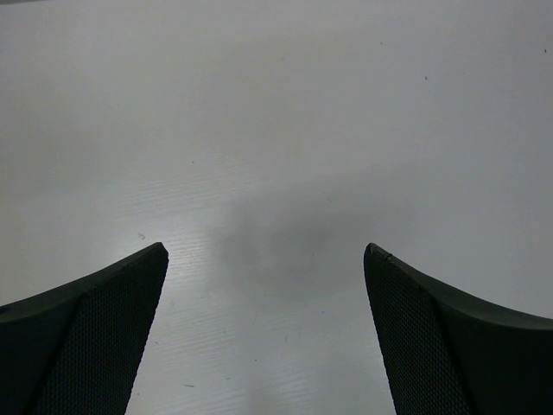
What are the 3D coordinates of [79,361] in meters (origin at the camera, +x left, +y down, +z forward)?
(0.049, 0.038, 0.084)

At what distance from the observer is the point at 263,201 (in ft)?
1.274

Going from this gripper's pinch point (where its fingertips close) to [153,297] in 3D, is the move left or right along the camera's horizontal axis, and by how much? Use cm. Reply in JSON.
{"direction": "left", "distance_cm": 4.2}

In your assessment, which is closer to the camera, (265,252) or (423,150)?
(265,252)

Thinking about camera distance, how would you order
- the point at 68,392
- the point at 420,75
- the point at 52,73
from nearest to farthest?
the point at 68,392, the point at 52,73, the point at 420,75

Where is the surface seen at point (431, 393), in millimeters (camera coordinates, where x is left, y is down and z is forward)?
(-38, 45, 82)

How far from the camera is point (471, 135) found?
0.421 meters

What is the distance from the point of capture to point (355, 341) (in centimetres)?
38.6

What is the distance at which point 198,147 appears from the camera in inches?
15.19

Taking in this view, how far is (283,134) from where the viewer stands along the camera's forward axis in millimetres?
397

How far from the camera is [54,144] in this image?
37.1 cm

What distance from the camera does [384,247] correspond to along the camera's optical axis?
0.398 m

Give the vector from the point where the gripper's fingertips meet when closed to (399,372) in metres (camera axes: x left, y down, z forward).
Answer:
(-0.044, 0.033, -0.046)

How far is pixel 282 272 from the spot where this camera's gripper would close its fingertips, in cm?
24.1

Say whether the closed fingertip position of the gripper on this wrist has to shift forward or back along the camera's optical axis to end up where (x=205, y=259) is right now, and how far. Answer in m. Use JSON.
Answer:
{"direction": "forward", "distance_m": 0.227}

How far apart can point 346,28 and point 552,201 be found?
33.8 cm

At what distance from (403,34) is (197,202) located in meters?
0.329

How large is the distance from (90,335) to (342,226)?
33.2 centimetres

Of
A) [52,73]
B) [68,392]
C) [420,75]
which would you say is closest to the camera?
[68,392]

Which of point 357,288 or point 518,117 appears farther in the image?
point 518,117

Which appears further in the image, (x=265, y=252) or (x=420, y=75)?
(x=420, y=75)

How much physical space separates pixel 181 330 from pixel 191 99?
0.850 feet

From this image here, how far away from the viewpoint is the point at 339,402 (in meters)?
0.379

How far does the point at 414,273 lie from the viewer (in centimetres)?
10.6

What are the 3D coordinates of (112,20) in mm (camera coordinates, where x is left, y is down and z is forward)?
(189, -220, 387)

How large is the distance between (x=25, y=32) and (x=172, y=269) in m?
0.312

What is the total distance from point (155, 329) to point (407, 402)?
32.6cm
